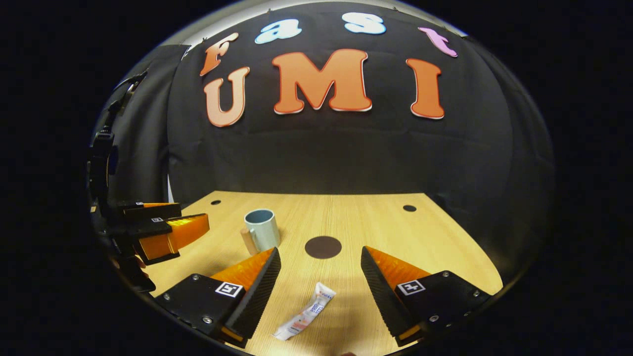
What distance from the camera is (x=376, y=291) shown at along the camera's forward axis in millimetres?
84

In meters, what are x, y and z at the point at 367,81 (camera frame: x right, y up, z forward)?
(0.167, 0.393, 0.412)

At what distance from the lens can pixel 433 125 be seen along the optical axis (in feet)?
1.436

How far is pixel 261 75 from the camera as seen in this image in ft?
1.479

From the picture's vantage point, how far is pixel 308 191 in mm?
671

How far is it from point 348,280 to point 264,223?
0.715ft

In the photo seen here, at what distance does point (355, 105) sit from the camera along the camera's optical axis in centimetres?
46.7

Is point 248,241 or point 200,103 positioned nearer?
point 248,241

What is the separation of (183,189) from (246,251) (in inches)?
25.42

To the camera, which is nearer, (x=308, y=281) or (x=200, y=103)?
(x=308, y=281)

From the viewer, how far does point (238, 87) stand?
48.1cm

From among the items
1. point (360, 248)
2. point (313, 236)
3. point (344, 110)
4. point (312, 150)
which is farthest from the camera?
point (312, 150)

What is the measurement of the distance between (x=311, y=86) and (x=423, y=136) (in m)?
0.457

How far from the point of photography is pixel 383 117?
47.3 cm

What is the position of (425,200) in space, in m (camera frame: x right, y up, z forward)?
(0.437, -0.077, 0.534)

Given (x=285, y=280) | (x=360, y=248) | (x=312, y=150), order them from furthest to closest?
(x=312, y=150), (x=360, y=248), (x=285, y=280)

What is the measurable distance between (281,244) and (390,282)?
0.340 m

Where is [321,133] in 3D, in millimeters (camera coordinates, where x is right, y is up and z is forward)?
(9, 205, 544)

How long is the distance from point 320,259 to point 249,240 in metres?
0.161

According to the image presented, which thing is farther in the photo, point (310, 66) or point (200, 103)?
point (200, 103)

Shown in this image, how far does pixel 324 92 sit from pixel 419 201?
58.5 cm

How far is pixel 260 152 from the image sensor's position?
614mm

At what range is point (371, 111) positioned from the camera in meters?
0.470
